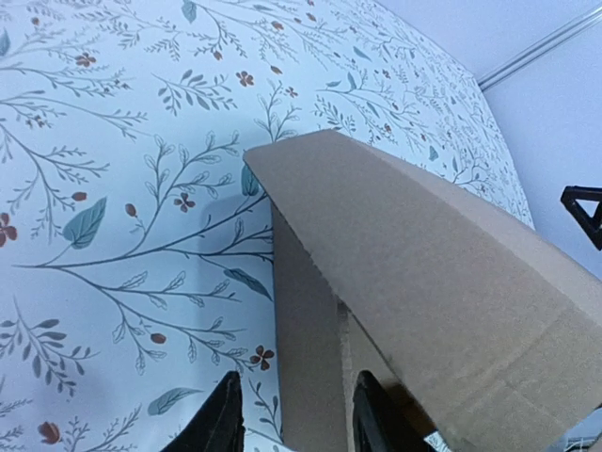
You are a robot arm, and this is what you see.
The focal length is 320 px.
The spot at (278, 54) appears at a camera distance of 11 inches.
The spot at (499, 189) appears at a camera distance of 21 inches.
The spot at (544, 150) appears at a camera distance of 25 inches.
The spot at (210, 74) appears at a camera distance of 9 inches.
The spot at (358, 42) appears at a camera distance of 15 inches.
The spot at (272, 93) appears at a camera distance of 10 inches.
